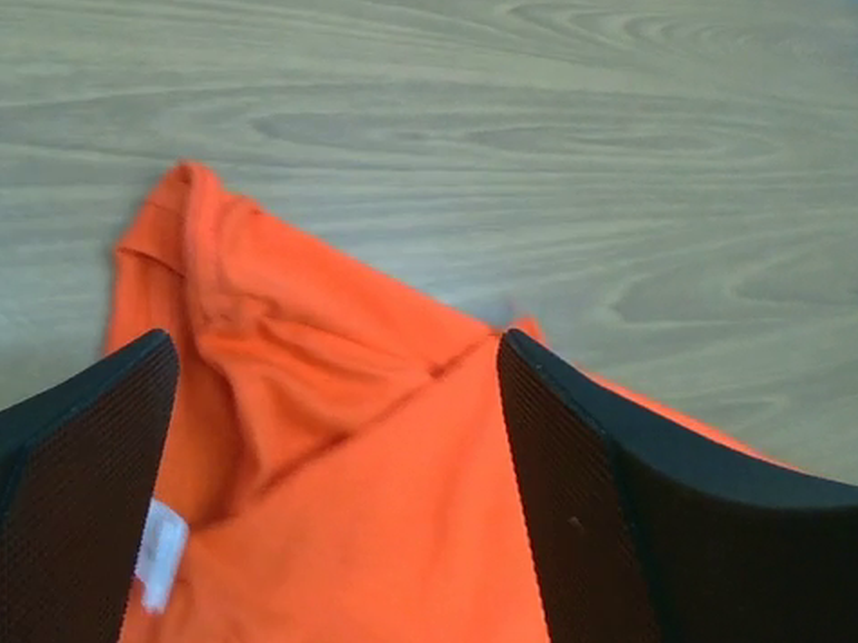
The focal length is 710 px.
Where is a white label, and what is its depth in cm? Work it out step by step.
Location: (167, 533)
Edge pixels: (145, 607), (171, 512)
Size in pixels = sqrt((171 - 145)^2 + (607 - 512)^2) = 98 px
Actual size ≈ 3.1 cm
Depth = focal length * actual size / size in pixels = 710 * 3.1 / 98 = 22.5 cm
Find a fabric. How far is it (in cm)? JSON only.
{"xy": [340, 474], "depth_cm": 28.1}
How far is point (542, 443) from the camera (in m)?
0.116
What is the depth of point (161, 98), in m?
0.285
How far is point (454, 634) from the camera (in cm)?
29.1
